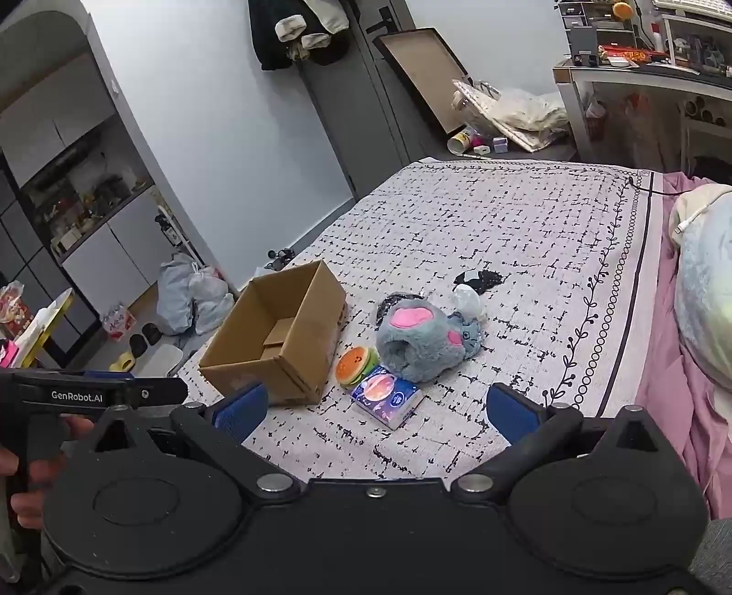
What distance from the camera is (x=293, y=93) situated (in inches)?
61.45

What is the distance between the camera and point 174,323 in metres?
1.545

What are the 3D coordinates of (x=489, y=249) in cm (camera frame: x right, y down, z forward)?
(18.0, -8.5, 52.1)

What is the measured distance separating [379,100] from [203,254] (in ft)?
3.798

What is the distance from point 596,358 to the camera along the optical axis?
32.0 cm

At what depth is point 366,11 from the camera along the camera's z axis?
1078mm

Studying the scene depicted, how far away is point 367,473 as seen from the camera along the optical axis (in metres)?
0.326

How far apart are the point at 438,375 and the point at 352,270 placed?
0.315 metres

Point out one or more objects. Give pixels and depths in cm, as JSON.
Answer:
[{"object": "blue tissue pack", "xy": [388, 395], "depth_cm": 36.7}, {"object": "burger-shaped squishy", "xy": [357, 365], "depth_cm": 40.8}]

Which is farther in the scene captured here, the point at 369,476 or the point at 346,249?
the point at 346,249

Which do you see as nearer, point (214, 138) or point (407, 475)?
point (407, 475)

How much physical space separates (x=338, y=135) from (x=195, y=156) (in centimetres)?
81.5

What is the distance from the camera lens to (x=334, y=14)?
1071mm

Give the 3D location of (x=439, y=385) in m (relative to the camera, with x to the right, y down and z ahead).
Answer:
(0.072, 0.094, 0.374)

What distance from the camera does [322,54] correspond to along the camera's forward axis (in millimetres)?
1260

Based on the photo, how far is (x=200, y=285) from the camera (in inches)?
59.49

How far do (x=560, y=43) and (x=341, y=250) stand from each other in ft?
3.324

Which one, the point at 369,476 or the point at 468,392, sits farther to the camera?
the point at 468,392
